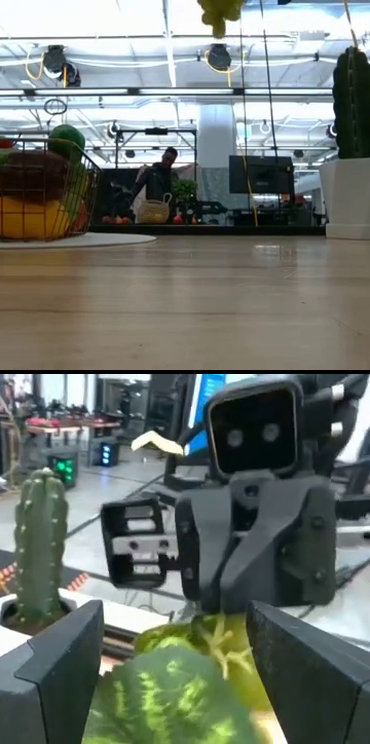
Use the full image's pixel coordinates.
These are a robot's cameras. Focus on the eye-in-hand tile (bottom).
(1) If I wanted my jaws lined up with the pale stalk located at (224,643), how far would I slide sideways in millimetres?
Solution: 17 millimetres right
